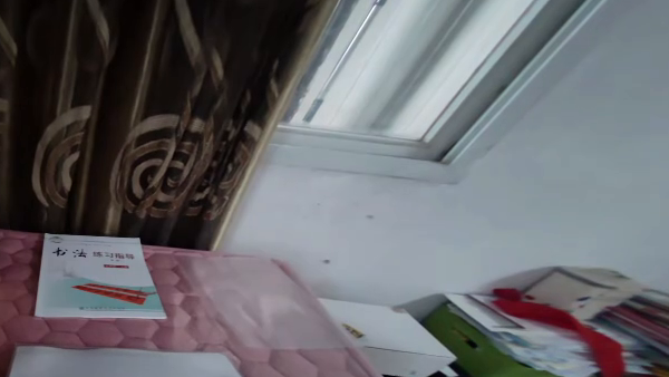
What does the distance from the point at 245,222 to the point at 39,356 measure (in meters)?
0.78

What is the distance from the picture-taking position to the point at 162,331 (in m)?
0.47

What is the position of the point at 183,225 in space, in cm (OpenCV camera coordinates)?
(-27.5, 8.8, 79.5)

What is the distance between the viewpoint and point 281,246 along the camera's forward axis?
114.4 cm

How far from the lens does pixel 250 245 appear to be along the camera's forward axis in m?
1.09

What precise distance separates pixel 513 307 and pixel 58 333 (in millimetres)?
1487

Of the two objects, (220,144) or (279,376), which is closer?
(279,376)

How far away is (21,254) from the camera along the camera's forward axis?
1.648ft

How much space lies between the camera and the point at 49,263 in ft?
1.65

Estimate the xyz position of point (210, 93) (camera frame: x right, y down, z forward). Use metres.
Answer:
(-0.168, -0.210, 0.619)

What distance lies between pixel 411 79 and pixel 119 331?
3.866 feet

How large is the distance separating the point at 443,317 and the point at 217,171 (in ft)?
3.82

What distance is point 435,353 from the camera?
47.41 inches

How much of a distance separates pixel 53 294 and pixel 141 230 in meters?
0.29

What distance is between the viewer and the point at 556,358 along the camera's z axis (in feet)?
4.73

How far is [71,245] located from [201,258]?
0.928 feet

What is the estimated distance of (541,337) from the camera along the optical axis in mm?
1473

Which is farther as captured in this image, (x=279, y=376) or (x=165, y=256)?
(x=165, y=256)

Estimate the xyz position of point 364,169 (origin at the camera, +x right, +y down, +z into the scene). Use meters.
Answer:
(0.067, -0.059, 1.081)

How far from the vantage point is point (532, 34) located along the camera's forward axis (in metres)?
1.10
